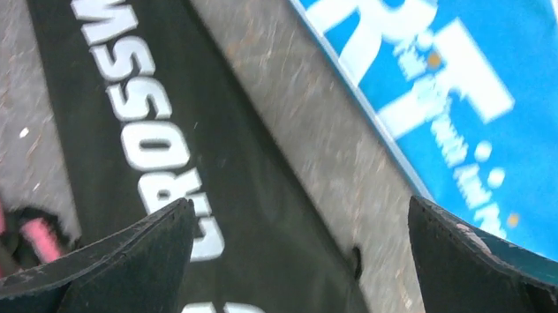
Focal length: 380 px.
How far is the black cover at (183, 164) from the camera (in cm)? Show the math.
Physical size ≈ 18.1 cm
Edge pixels: (82, 226), (258, 119)
Size in the image = √((258 - 82)² + (226 - 119)²) = 206 px
Distance from the camera = focal length · physical size / size in the image = 380 · 18.1 / 206 = 33.4 cm
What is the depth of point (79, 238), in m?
0.35
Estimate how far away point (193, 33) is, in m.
0.36
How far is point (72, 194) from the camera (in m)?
0.34
